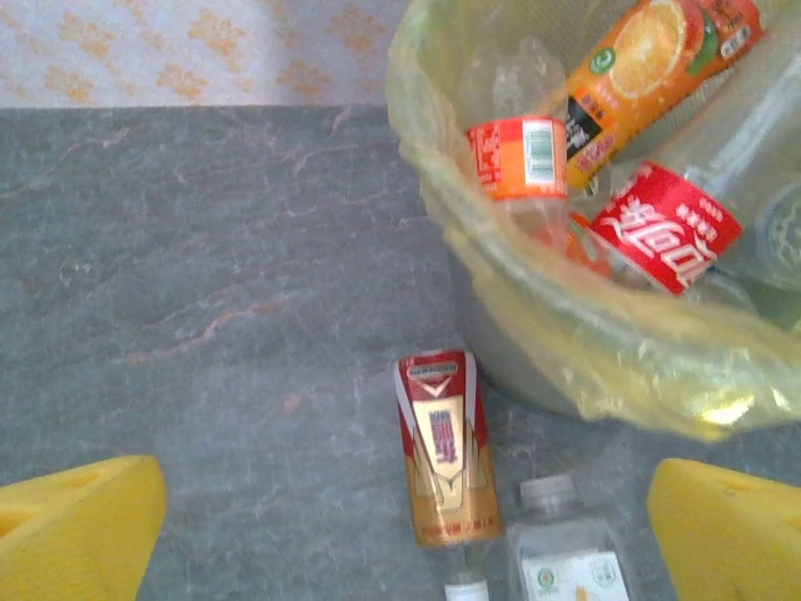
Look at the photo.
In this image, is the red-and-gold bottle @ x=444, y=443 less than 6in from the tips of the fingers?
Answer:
No.
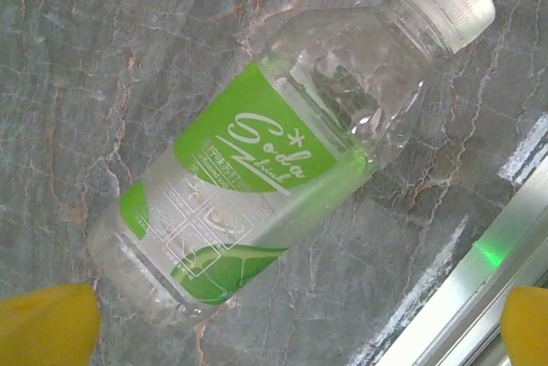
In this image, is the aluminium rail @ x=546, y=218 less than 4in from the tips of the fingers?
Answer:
No.
